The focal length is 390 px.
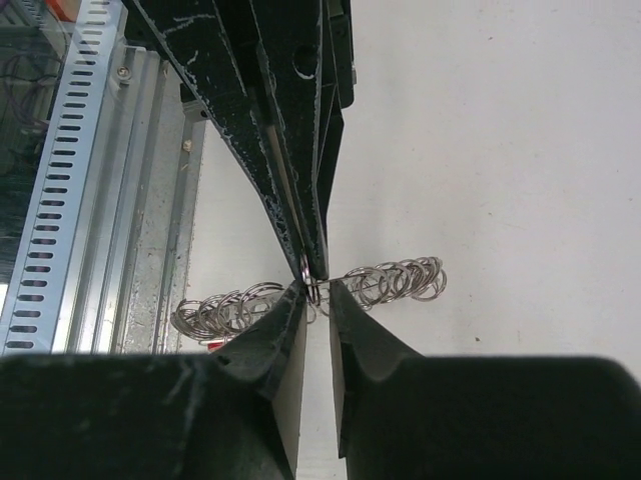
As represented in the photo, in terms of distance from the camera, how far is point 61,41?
1.143 ft

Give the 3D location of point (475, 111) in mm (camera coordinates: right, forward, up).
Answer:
(147, 371, 126)

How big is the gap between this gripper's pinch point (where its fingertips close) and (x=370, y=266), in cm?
17.2

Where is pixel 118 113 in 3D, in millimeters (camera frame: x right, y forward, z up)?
(-177, 336, 113)

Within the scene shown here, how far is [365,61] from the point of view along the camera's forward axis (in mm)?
373

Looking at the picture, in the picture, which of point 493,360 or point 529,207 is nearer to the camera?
point 493,360

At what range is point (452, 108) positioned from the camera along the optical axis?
36.9cm

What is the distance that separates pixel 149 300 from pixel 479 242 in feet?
0.90

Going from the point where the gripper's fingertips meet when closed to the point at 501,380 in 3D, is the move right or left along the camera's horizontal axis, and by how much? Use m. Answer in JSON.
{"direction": "right", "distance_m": 0.017}

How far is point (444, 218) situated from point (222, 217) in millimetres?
188

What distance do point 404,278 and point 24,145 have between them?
1.077 ft

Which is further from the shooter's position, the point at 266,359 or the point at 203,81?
the point at 203,81

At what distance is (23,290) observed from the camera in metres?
0.29

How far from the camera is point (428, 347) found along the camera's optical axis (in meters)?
0.31

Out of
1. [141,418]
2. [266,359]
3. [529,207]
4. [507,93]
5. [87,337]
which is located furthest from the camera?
[507,93]

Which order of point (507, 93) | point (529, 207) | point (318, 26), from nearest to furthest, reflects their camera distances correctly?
point (318, 26), point (529, 207), point (507, 93)

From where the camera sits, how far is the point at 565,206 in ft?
1.16

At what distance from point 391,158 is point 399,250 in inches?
3.33

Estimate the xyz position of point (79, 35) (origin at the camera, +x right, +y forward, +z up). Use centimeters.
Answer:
(-22.1, 35.2, 18.9)

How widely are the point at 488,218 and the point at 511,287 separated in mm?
63

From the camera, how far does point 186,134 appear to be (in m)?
0.34

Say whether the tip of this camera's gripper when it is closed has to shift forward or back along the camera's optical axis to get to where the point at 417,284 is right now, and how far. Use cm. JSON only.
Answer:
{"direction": "forward", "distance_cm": 15.7}

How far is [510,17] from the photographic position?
0.41 meters

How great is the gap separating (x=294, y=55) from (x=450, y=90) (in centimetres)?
30.5

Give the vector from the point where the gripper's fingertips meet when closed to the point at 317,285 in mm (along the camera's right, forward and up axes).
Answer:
(0, 8, 0)

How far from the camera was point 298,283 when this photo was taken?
0.471 ft

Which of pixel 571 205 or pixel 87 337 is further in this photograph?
pixel 571 205
